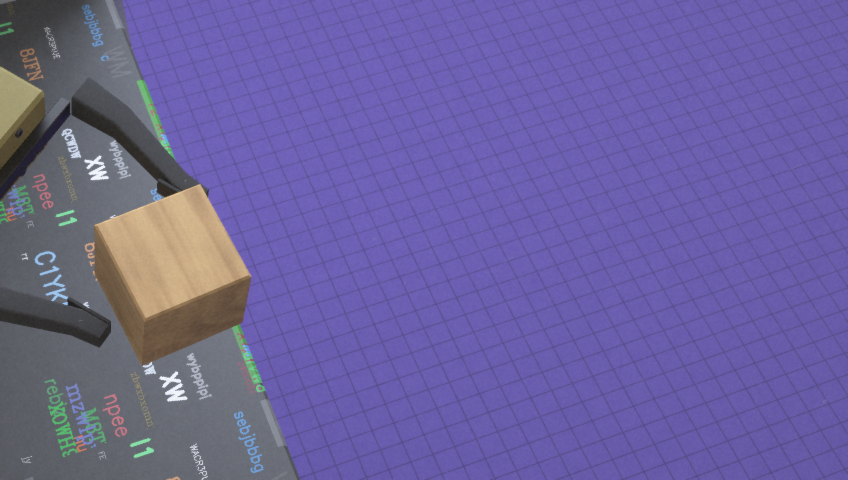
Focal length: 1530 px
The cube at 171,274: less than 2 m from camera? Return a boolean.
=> true
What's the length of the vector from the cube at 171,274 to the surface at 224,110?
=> 1.21 m
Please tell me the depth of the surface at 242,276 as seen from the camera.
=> 0.74 m
